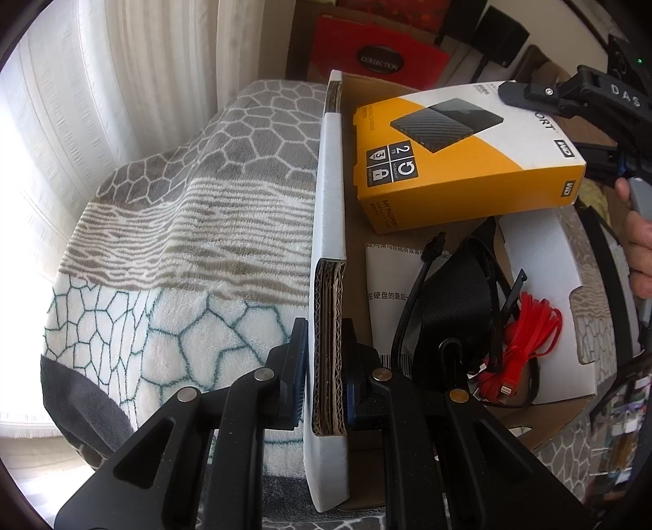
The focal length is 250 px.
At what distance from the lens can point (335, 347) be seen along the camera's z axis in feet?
0.264

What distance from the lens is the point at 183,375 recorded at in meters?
0.112

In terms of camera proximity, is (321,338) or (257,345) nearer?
(321,338)

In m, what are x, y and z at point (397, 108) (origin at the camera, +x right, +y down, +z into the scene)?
(0.054, -0.115, 0.155)

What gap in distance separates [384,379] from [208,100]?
37.1cm

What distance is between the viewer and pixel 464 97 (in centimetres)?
12.9

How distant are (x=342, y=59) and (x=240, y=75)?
13.47 inches

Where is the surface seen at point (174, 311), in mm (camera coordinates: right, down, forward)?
(-88, 28, 127)

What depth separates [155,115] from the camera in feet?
0.758

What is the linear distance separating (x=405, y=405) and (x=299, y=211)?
0.459 ft

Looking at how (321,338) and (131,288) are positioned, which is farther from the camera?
(131,288)

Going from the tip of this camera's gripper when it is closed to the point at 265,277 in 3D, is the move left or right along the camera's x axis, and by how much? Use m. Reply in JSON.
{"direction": "left", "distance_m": 0.035}

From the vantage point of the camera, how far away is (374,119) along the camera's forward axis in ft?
0.521

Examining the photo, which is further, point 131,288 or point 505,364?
point 131,288

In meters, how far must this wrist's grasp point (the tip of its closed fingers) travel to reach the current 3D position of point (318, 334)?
0.050

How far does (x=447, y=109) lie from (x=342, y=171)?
102mm

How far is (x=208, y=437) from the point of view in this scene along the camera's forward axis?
60mm

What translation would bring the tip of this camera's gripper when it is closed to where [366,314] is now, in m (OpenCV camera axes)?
(0.024, -0.006, 0.008)

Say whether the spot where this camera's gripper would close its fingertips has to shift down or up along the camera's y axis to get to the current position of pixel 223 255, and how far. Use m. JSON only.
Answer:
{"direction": "up", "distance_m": 0.040}

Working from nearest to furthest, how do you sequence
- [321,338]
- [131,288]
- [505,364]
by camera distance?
[321,338] < [505,364] < [131,288]

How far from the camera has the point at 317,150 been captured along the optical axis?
0.657 feet

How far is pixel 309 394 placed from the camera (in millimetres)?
81

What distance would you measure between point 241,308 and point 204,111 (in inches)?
12.03

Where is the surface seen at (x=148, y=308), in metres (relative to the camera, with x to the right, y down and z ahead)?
(-0.111, 0.028, 0.129)

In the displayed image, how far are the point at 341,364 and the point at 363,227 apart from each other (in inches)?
3.90

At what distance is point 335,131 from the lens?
0.116 meters

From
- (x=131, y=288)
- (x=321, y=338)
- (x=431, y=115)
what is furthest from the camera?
(x=131, y=288)
